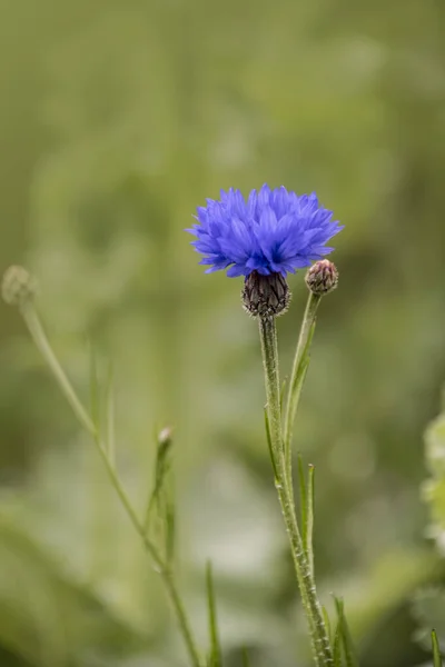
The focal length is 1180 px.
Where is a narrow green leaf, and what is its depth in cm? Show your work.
Location: (309, 517)
Opposite edges: (310, 464), (312, 573)
Size in pixels = sqrt((312 - 310)^2 + (573 - 464)^2) = 109 px
True size ≈ 2.9 cm
Depth = focal length * true size / size in pixels = 1180 * 2.9 / 109 = 31.4 cm
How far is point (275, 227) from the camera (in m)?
0.289
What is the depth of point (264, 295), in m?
0.289
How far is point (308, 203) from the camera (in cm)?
29.8
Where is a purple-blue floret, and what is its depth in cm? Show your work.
Location: (263, 231)
Opposite edges: (187, 230), (342, 227)
Size in pixels = sqrt((342 - 187)^2 + (230 - 227)^2) = 155 px
True size ≈ 3.8 cm
Depth = focal length * true size / size in pixels = 1180 * 3.8 / 155 = 28.9 cm
